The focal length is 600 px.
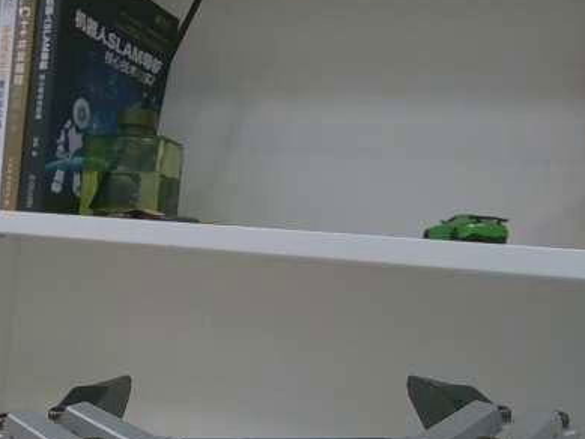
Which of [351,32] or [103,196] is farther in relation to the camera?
[351,32]

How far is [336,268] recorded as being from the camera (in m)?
0.651

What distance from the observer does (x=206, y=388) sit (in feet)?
2.183

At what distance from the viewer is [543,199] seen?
0.617m

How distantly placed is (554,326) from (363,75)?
1.067 ft

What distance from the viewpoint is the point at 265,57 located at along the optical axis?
27.02 inches

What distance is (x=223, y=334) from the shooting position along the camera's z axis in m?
0.668

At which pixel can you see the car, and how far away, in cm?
(463, 229), 43.8 cm

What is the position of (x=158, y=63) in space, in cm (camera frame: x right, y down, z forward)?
(-15.6, -18.0, 68.4)

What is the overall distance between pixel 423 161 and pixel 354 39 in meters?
0.155

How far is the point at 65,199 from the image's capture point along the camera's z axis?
0.553 metres

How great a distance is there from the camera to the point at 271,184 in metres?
0.672

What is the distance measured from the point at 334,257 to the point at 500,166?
0.295 m

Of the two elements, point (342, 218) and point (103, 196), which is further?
point (342, 218)

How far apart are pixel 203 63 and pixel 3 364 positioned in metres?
0.449

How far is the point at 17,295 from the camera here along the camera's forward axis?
72.2cm

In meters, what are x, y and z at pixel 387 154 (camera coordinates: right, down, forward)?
(0.099, -0.070, 0.651)

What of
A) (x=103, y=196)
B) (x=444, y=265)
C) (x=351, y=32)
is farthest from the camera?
(x=351, y=32)
